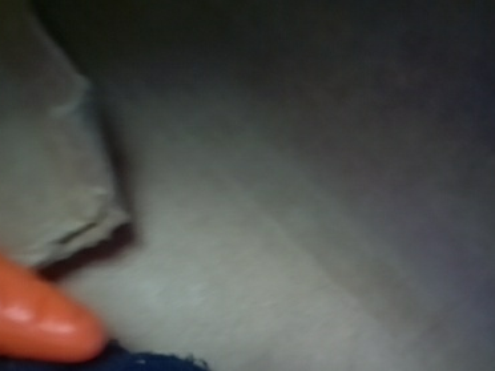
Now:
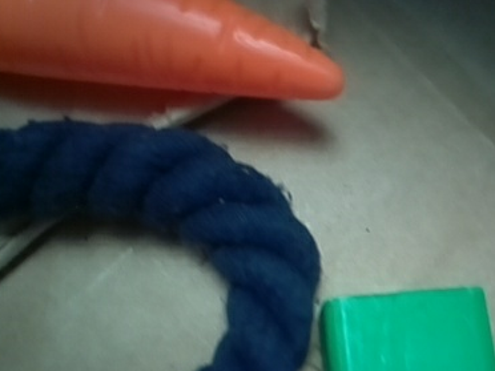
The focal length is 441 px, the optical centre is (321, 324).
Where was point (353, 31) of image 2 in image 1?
[177, 171]
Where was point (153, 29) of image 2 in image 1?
out of view
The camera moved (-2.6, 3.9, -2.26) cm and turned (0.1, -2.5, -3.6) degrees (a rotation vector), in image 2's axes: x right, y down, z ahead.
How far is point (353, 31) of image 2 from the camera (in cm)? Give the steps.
Match in image 1: (177, 171)
Lens distortion: too large to triangulate
Depth by eye ≈ 9.5 cm
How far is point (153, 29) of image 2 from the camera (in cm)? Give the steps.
Match in image 1: out of view, so can't triangulate
Depth by eye ≈ 7.2 cm
